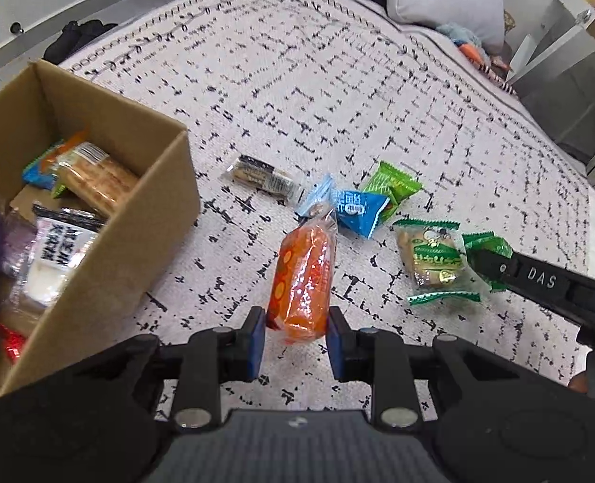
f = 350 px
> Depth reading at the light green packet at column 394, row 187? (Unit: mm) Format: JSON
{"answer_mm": 285}
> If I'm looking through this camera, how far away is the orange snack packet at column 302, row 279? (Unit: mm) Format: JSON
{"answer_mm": 144}
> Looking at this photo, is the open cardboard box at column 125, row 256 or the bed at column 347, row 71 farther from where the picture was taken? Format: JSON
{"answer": "bed"}
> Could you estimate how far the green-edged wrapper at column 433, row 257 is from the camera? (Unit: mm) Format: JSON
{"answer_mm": 267}
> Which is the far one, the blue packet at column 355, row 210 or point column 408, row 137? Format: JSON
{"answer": "point column 408, row 137"}
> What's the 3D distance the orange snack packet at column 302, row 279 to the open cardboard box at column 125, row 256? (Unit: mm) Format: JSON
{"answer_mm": 92}
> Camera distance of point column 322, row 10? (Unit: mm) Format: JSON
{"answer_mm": 441}
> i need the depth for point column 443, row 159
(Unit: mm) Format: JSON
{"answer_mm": 357}
